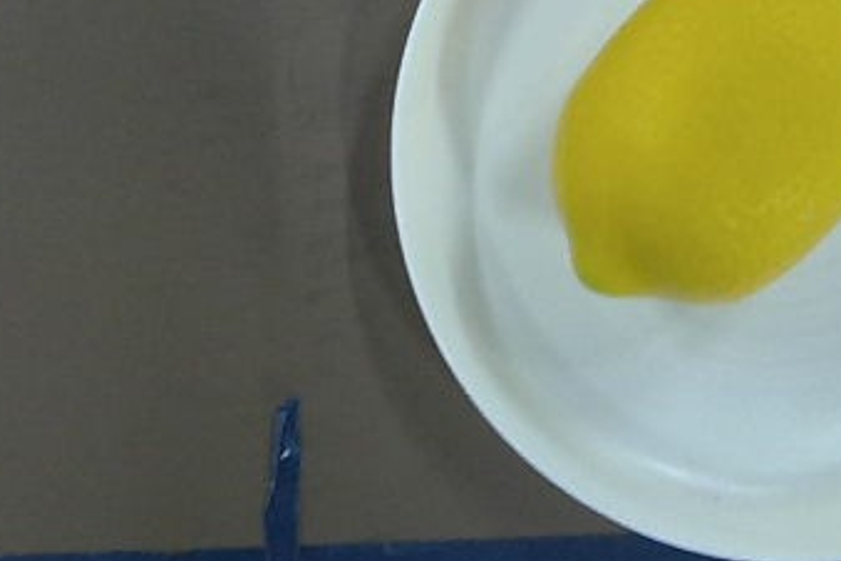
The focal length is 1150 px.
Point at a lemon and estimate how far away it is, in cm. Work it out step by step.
Position in the image: (733, 120)
Endpoints: (633, 13), (840, 220)
Apparent size = √((840 - 633)² + (220 - 13)²) = 293 px
Physical size ≈ 6.2 cm
Distance = focal length · physical size / apparent size = 1150 · 6.2 / 293 = 24.3 cm
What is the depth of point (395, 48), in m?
0.289
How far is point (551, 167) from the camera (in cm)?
28.4
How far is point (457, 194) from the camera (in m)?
0.280
